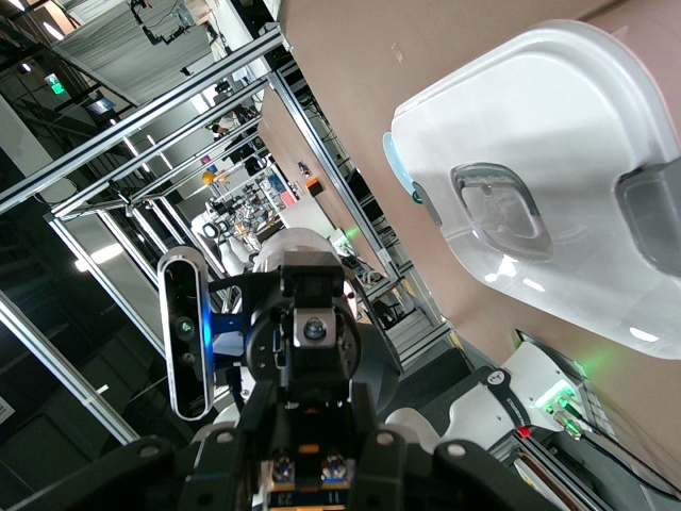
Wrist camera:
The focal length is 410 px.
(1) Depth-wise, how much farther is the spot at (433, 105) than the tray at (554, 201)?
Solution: by 3 inches
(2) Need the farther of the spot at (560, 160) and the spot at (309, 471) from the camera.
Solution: Looks like the spot at (560, 160).
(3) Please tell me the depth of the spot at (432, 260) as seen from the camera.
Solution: Around 49 inches.
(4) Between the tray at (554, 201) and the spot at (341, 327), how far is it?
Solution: ~8 inches
